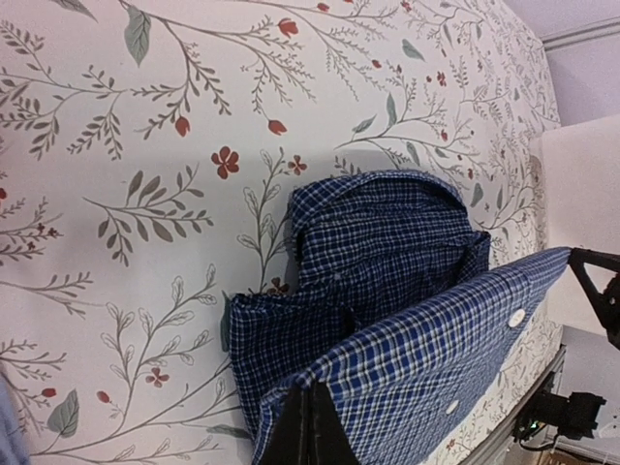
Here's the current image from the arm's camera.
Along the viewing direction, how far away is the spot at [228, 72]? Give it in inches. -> 6.8 in
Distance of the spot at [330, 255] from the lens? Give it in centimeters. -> 19.5 cm
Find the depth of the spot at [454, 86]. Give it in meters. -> 0.298 m
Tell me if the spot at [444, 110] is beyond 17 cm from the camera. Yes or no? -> yes
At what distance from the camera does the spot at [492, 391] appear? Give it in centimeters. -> 36.5 cm
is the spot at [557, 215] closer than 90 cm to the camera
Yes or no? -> yes
